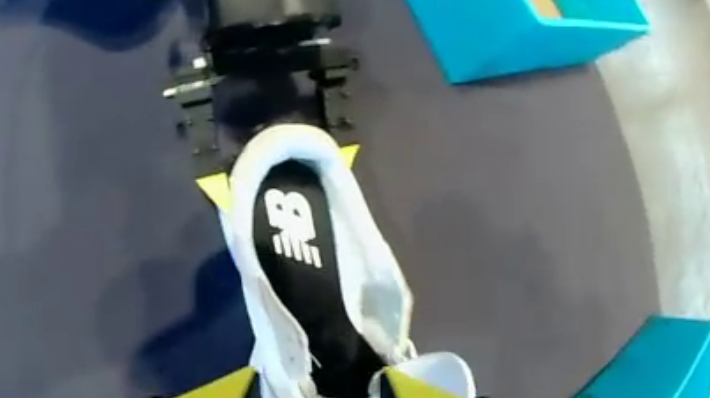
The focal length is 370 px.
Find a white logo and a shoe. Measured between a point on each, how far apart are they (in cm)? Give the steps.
White logo: at (288, 210), depth ≈ 26.0 cm
Shoe: at (326, 294), depth ≈ 26.2 cm
Gap in the image plane ≈ 6.6 cm
Depth gap = 26.2 - 26.0 = 0.2 cm
Distance = √(gap in the image plane² + depth gap²) = √(6.6² + 0.2²) = 6.6 cm
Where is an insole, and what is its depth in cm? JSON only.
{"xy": [295, 249], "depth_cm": 26.1}
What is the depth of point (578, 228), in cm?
37.9
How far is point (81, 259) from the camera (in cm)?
25.9
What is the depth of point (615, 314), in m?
0.395
